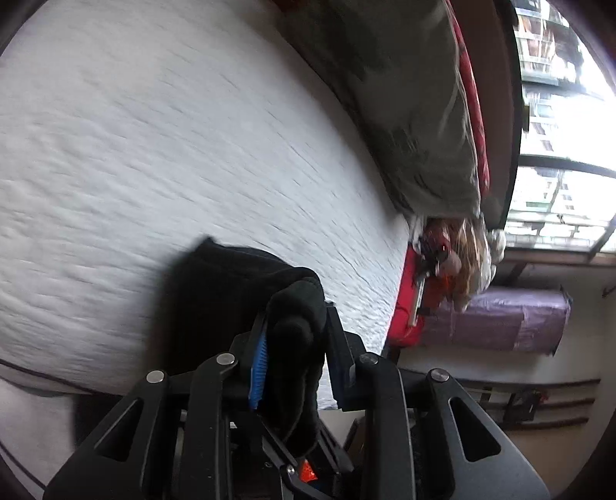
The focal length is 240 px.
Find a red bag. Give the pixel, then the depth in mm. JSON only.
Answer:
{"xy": [408, 300], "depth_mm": 904}

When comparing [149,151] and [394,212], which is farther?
[394,212]

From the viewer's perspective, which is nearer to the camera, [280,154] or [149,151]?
[149,151]

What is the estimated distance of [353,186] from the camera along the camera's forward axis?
44.2 cm

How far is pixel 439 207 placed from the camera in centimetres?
55.4

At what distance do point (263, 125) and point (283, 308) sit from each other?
9.37 inches

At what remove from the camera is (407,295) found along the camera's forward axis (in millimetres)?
894

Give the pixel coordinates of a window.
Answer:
(558, 115)

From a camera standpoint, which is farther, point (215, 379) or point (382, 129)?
point (382, 129)

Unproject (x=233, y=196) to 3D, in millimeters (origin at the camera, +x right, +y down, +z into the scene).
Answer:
(-67, -59, 233)

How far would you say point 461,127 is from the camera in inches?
13.11

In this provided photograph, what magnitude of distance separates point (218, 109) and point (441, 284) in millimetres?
1211

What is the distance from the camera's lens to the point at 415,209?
0.61 metres

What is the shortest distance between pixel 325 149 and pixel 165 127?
10.32 inches

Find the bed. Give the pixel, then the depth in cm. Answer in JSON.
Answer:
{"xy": [154, 154], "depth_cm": 16.2}

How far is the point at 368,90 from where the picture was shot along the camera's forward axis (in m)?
0.33

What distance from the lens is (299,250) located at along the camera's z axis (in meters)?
0.33

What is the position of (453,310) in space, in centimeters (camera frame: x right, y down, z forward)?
(118.2, 43.5, 149.7)

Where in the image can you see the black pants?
(231, 292)

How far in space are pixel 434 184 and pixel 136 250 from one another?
592mm

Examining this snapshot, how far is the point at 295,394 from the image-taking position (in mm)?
98
